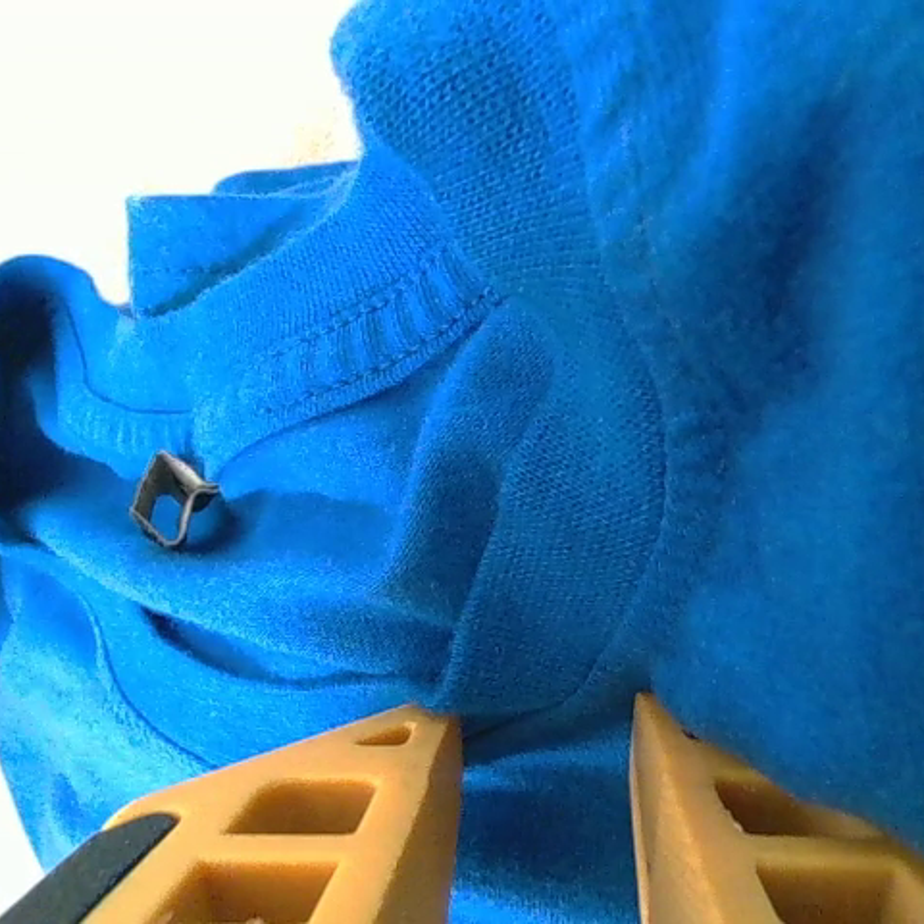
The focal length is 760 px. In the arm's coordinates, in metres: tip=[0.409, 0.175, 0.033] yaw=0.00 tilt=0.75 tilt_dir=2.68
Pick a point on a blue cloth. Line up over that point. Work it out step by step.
Blue cloth: pixel (670, 370)
Where the gripper would land: (549, 730)
Gap right in the image ≈ 0.017 m
Gap up in the image ≈ 0.045 m
Image right, in the arm's axes = (cos(yaw), sin(yaw)) = (cos(0.00), sin(0.00)) = (1.000, 0.000)
Image up, in the arm's axes = (-sin(yaw), cos(yaw)) = (0.000, 1.000)
Move = gap right * image right + gap up * image up = 0.017 * (1.000, 0.000) + 0.045 * (0.000, 1.000) = (0.017, 0.045) m
Goal = tip + move = (0.409, 0.175) + (0.017, 0.045) = (0.426, 0.220) m
Distance to move = sqrt(0.017^2 + 0.045^2) = 0.048 m
Lined up before the move (within 0.02 m)? 0.048 >= 0.02, so no
